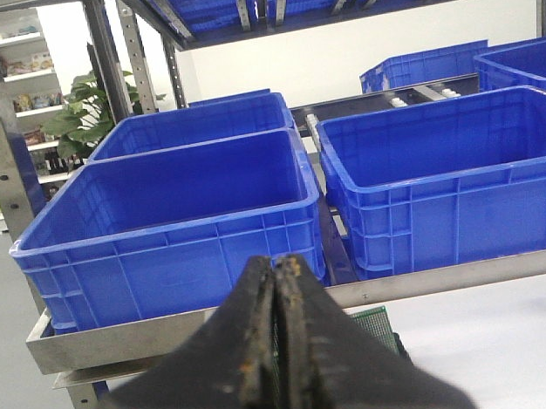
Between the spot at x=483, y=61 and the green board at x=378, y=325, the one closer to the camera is the green board at x=378, y=325.
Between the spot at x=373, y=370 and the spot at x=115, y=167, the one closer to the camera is the spot at x=373, y=370.
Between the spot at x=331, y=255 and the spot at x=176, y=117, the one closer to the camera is the spot at x=331, y=255.
